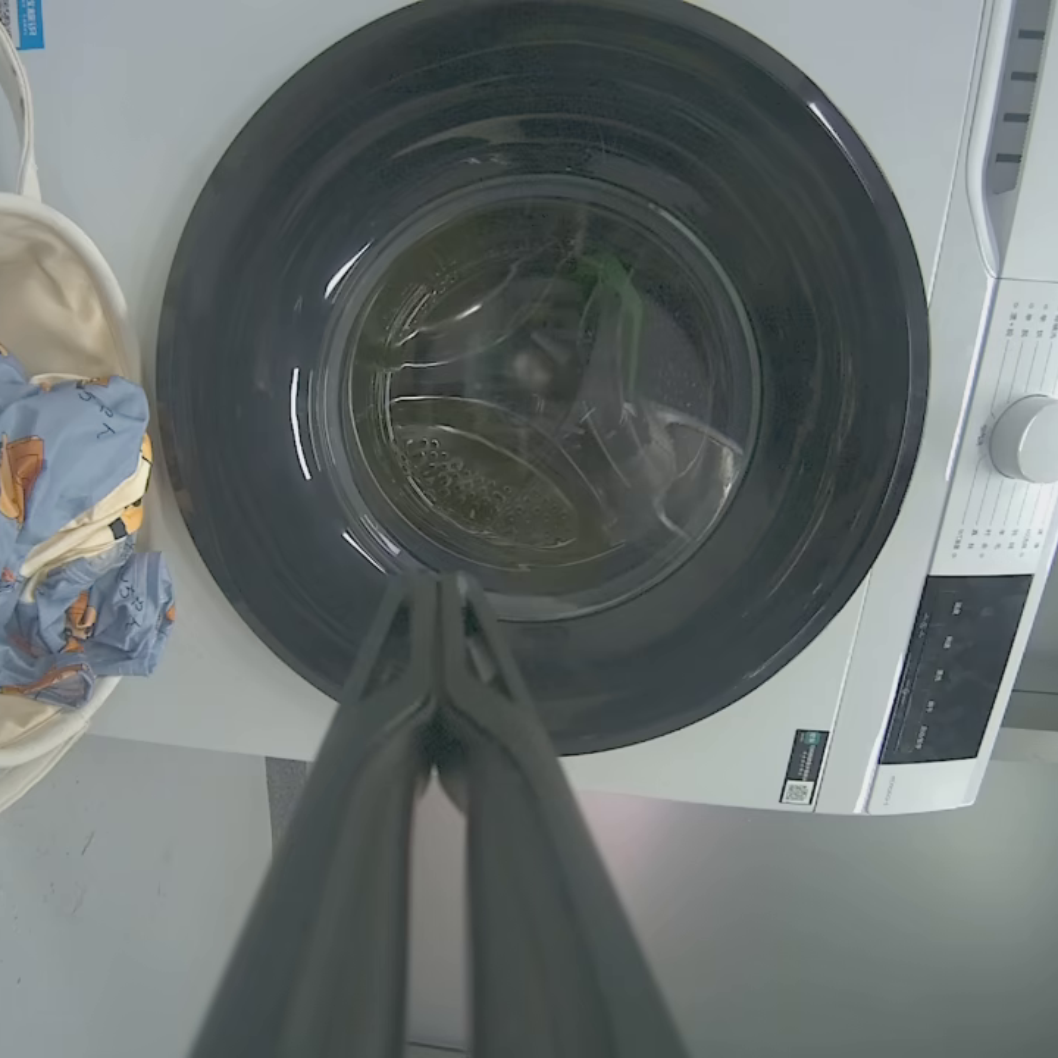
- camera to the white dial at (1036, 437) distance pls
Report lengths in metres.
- 0.467m
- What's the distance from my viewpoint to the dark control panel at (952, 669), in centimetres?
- 54.4cm
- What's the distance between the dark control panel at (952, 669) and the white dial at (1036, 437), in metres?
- 0.187m
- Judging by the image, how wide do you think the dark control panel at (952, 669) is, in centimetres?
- 7.7cm
